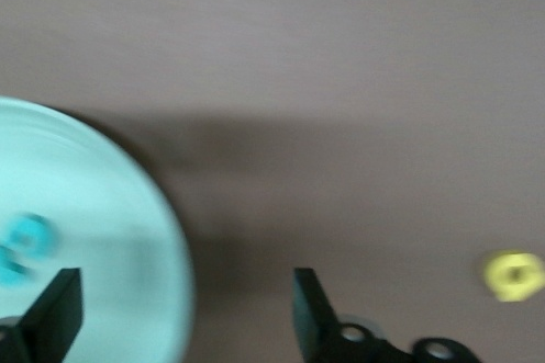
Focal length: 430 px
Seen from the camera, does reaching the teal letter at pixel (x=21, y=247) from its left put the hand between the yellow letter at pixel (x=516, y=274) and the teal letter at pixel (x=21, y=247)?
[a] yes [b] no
[b]
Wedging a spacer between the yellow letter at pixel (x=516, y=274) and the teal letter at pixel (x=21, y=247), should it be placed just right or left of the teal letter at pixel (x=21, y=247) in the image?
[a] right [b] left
[a]
